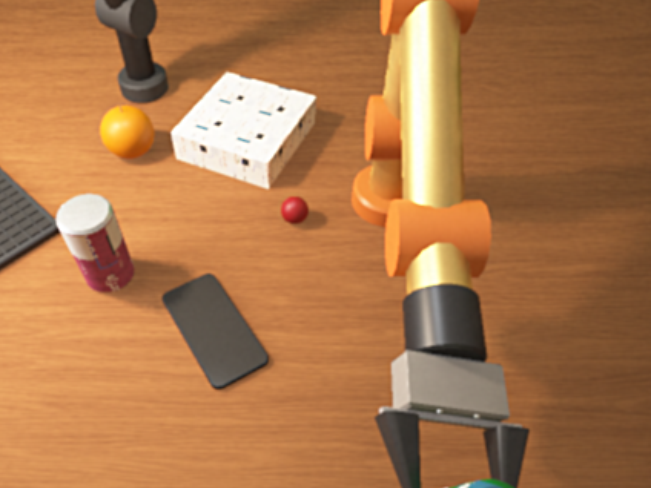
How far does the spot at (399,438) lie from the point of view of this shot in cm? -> Maybe 42.9 centimetres.
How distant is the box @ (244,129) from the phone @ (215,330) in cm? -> That's roughly 33.7 centimetres.
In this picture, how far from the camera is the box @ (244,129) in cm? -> Roughly 83.2 centimetres from the viewpoint.
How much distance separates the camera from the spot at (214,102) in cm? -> Looks like 87.4 centimetres.
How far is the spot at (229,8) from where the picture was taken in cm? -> I'd estimate 117.5 centimetres.
